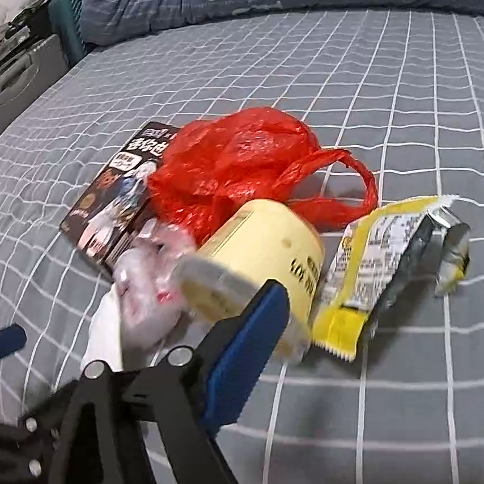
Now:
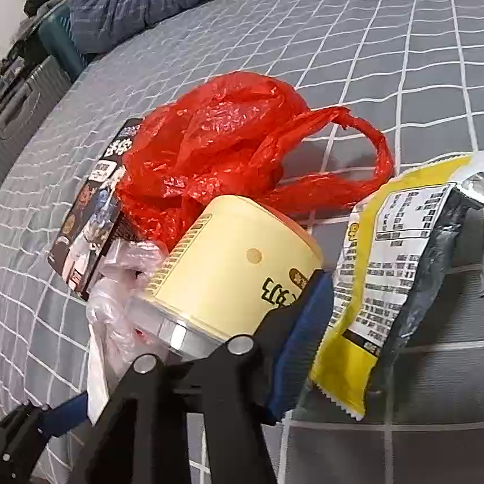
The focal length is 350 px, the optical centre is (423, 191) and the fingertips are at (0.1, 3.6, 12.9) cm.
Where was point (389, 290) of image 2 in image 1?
[378, 276]
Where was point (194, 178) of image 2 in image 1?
[227, 183]
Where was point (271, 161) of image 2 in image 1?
[295, 181]
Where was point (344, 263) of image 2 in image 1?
[338, 262]
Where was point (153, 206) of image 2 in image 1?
[182, 199]
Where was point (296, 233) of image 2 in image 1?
[312, 234]
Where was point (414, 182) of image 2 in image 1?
[396, 210]
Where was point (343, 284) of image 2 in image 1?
[335, 278]
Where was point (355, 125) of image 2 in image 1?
[354, 165]
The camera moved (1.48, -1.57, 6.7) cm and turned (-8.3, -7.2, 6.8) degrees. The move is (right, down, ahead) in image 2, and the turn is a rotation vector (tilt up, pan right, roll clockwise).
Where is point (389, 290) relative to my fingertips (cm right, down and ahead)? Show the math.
In image 1: (378, 276)
Lens distortion: small
Without the rotation = (378, 276) rotated by (8.3, 7.2, -6.8) degrees = (430, 225)
Parallax in y = 225 − 290 = -65 px
Pixels from centre = 225 − 191 = 34 px
Depth = (focal length × move down − pixels from centre × move ahead) / parallax = (350 × (-1.57) − 34 × 6.7) / (-65) = (-549.5 − 227.8) / (-65) = -777.3 / (-65) = 12.0 cm
Right of the camera = (x − centre x) × depth / focal length = (389 − 423) × 12.0 / 350 = -1.2 cm
Down from the camera = (y − centre y) × depth / focal length = (290 − 191) × 12.0 / 350 = 3.4 cm
Offset = (right, down, depth) − fingertips = (-1.2, 3.4, 12.0) − (0.1, 3.6, 12.9) = (-1.3, -0.2, -0.9) cm
Between the fingers? yes
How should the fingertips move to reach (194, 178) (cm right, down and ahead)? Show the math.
In image 1: (227, 183)
Lens distortion: too large to triangulate
Depth ≈ 15.5 cm
Right of the camera ≈ -12.0 cm
Down from the camera ≈ -0.7 cm
Offset = (right, down, depth) − fingertips = (-12.0, -0.7, 15.5) − (0.1, 3.6, 12.9) = (-12.1, -4.3, 2.6) cm
Between the fingers? no
